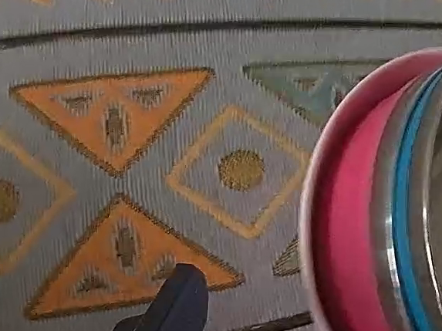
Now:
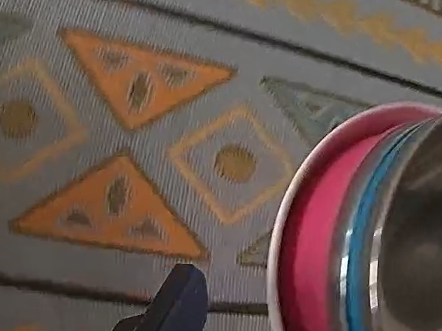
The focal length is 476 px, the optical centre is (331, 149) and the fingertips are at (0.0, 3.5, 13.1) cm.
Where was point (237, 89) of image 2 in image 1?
[219, 89]
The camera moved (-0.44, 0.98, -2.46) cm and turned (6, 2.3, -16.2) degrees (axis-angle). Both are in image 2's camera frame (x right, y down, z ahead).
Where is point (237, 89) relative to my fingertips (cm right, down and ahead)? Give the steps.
Same point in image 1: (219, 89)
Lens distortion: small
With the camera's turn undone = (219, 89) rotated by (-6, -2.3, 16.2) degrees = (214, 107)
Shift in x = 214 - 237 = -23 px
Pixels from centre = 214 - 331 = -117 px
Depth = (focal length × move right - pixels from centre × move ahead) / shift = (476 × (-0.44) - (-117) × (-2.46)) / (-23) = (-209.44 - 287.82) / (-23) = -497.26 / (-23) = 21.6 cm
Right of the camera ≈ -4.4 cm
Down from the camera ≈ -2.8 cm
Offset = (right, down, depth) - fingertips = (-4.4, -2.8, 21.6) - (0.0, 3.5, 13.1) = (-4.4, -6.3, 8.5) cm
Would closing now pinch that exact spot? no
